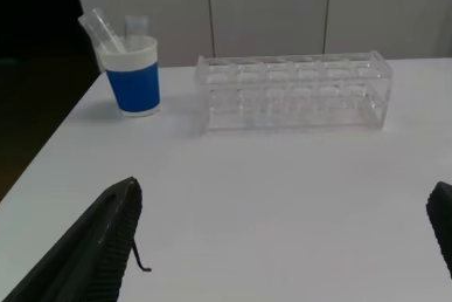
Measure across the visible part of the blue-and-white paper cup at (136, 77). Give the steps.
Physical size ≈ 6.5 cm
Edges: (112, 87), (157, 69)
Size in pixels = √((157 − 112)² + (87 − 69)²) = 48 px
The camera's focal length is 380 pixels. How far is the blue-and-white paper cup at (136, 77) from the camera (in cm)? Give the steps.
Distance from the camera = focal length × physical size ÷ size in pixels = 380 × 6.5 ÷ 48 = 51.5 cm
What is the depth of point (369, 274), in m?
0.31
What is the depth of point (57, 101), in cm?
240.2
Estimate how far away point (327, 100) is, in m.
0.47
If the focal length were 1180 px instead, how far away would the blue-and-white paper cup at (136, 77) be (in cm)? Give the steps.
Distance from the camera = focal length × physical size ÷ size in pixels = 1180 × 6.5 ÷ 48 = 159.8 cm
